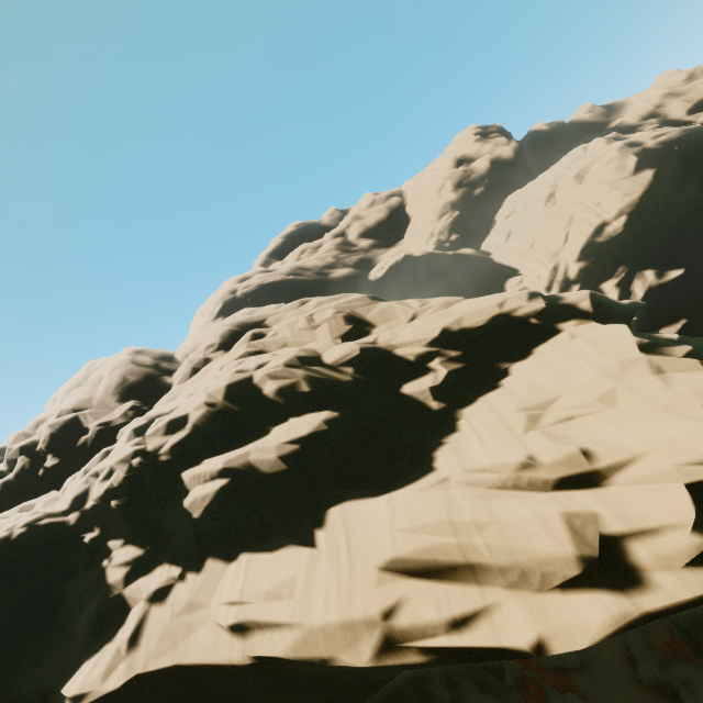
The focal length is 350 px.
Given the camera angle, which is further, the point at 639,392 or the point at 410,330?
the point at 410,330

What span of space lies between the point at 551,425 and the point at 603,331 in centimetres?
411

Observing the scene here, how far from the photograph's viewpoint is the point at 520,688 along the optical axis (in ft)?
63.7

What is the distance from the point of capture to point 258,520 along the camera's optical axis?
36.5 ft

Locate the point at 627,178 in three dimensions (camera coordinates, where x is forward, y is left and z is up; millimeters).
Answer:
(46625, -36644, 22948)

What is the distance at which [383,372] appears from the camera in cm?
1339

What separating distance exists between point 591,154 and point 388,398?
61378 mm

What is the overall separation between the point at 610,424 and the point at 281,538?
9.00 meters

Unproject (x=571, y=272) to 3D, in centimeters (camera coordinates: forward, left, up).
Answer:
(4878, -3056, 1090)

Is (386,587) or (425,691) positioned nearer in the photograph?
(386,587)

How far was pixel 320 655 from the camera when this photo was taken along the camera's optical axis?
7121 millimetres

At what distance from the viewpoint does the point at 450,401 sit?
11.8m

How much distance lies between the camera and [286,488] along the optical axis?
10.6m

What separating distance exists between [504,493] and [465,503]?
948mm

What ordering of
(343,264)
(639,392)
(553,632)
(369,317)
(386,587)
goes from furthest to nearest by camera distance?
(343,264)
(369,317)
(639,392)
(386,587)
(553,632)

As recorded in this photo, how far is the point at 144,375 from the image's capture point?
21797 millimetres

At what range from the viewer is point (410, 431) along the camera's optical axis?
1103cm

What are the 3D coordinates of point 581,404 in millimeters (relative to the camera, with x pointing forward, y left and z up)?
(9273, -6071, -1406)

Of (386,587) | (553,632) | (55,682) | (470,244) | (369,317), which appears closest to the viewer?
(553,632)

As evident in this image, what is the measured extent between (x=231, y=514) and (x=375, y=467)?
15.7ft

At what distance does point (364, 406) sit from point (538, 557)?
6527 mm

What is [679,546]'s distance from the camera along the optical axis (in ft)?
18.9

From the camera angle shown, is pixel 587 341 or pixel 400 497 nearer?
pixel 400 497
